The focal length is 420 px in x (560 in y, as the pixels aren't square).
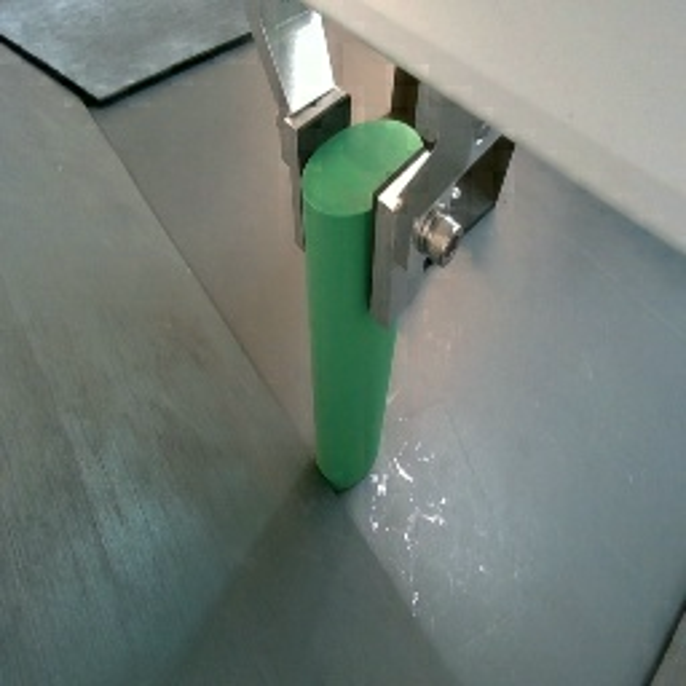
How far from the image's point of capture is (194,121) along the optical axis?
15.10 inches

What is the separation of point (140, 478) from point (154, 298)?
0.351 feet

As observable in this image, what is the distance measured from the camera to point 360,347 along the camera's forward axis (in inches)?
6.26

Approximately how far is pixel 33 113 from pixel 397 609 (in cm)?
34.8

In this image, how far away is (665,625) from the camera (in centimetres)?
21.2

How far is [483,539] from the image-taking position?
0.747 ft

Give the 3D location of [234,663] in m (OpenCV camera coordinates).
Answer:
(-0.032, 0.077, 0.133)

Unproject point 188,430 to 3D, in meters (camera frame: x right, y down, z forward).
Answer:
(-0.066, 0.029, 0.187)

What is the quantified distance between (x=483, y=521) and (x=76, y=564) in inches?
7.70

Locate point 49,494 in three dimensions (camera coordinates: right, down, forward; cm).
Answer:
(-9.0, 3.6, 13.1)

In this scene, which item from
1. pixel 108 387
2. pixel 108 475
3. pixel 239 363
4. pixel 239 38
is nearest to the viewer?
pixel 108 475

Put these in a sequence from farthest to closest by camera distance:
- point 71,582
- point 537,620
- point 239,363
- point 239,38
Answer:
point 239,38 → point 239,363 → point 537,620 → point 71,582

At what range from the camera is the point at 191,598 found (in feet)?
0.451

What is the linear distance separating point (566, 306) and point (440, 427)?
0.126 m

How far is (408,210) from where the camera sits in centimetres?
11.1

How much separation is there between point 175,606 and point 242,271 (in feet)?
0.666

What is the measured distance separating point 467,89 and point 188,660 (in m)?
0.135

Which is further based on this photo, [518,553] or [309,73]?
[518,553]

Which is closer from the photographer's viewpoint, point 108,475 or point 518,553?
point 108,475

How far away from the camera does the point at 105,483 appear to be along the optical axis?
145mm

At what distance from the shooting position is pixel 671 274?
0.318 m

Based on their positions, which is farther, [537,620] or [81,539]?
[537,620]

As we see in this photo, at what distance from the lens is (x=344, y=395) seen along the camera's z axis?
7.08 inches
